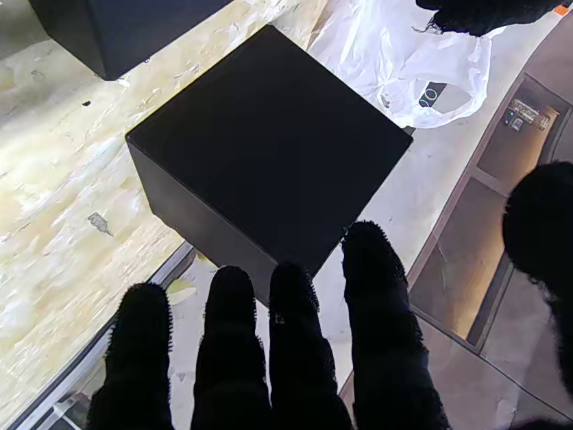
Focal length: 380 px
Q: How far into the scene is point (521, 7), counting from the camera? A rough figure will do.
A: Approx. 19 cm
Q: Looking at this photo, is point (382, 5) or point (100, 20) farther from where the picture was taken?
A: Point (382, 5)
Q: Please determine how far apart point (382, 5) and point (53, 313) are. A rough figure will do.
A: Approx. 41 cm
Q: Camera-to-point (21, 358) range? A rough figure will do.
A: Approx. 36 cm
Q: What's the depth to point (53, 313)? A rough figure will do.
A: Approx. 35 cm
Q: Please estimate how far point (151, 217) lies from point (385, 27). A rough figure will do.
A: Approx. 30 cm
Q: Please report the distance between the lens and point (151, 217). A rough figure will do.
A: Approx. 38 cm
